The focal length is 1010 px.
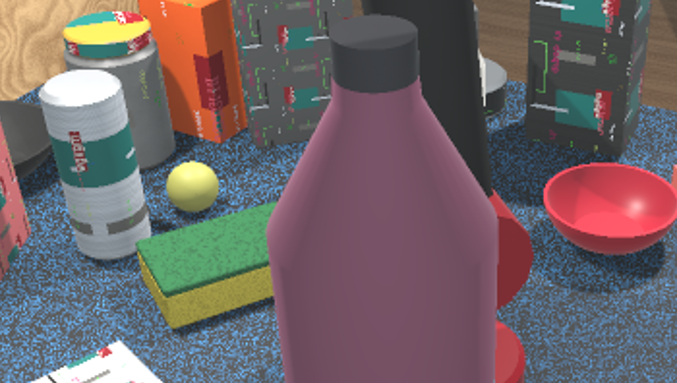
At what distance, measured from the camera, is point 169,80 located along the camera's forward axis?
0.931 m

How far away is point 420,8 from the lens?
0.467m

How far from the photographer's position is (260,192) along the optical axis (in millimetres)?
859

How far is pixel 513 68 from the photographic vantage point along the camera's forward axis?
103.05 inches

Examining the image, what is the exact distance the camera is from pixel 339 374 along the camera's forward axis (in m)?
0.377

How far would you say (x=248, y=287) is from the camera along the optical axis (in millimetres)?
722

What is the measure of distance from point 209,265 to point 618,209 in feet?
1.054

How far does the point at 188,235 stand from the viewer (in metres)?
0.751

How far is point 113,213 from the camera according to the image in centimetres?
76.7

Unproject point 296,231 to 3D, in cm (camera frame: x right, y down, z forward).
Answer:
(-1.4, 1.4, 36.5)

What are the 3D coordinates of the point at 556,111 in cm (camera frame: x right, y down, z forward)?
(19.2, -7.2, 88.0)
